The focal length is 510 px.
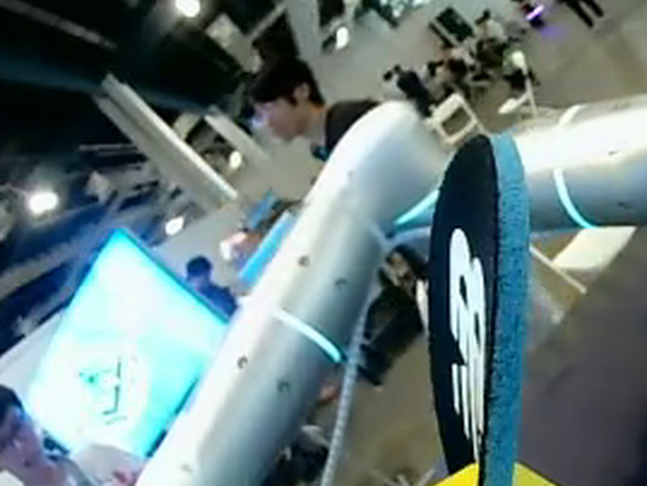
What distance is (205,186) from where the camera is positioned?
6608 mm

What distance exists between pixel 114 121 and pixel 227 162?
6.089 ft

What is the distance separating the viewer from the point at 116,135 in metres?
6.700

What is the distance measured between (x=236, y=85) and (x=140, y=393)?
6.137 meters

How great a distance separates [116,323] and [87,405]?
439mm

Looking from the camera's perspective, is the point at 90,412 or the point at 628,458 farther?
the point at 90,412

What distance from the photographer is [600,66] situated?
14.209ft

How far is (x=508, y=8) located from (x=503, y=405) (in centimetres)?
785.3

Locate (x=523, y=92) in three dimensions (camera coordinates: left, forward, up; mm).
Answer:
(-1892, 4593, 1532)

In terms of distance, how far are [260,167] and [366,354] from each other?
4.151 meters

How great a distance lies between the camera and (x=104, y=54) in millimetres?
5691

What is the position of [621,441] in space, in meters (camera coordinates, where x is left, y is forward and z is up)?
(-0.437, 0.628, -0.307)

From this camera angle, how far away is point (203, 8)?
629.5cm

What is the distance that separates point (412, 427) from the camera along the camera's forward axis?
2806 millimetres

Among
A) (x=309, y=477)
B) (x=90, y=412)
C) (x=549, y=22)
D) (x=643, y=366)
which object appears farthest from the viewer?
(x=549, y=22)

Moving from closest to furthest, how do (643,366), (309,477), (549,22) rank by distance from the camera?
(643,366), (309,477), (549,22)

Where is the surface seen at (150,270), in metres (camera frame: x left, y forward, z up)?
(0.727, 2.014, -0.098)

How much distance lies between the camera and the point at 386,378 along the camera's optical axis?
359.3 centimetres

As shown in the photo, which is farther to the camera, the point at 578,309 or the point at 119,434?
the point at 119,434

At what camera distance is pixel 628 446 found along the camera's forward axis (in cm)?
60.8

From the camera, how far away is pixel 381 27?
716.2 centimetres

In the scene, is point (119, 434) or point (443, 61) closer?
point (119, 434)

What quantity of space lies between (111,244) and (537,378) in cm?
172.3
